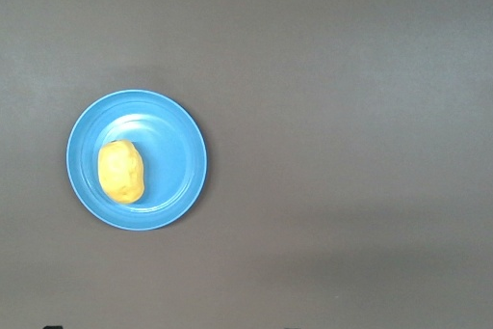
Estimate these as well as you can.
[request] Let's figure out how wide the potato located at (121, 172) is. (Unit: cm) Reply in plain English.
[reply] From the image, the width of the potato located at (121, 172) is estimated at 6.1 cm.
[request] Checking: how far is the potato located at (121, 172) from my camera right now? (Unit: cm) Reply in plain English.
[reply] The camera is separated from the potato located at (121, 172) by 50.4 cm.
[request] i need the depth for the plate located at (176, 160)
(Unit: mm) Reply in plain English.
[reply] From the lens, the plate located at (176, 160) is about 540 mm away.
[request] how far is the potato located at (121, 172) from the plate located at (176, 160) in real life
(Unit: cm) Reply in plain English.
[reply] The distance from the plate located at (176, 160) to the potato located at (121, 172) is 8.3 cm.
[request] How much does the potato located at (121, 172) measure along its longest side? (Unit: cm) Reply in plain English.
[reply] The object referred to as the potato located at (121, 172) is roughly 8.7 cm long.
